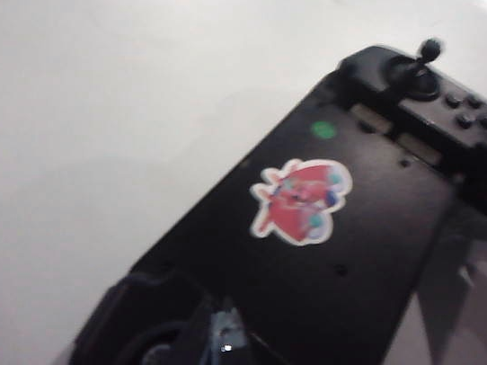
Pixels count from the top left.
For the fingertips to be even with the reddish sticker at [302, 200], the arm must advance 6.6 centimetres.
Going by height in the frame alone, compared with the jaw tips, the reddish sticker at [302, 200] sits higher.
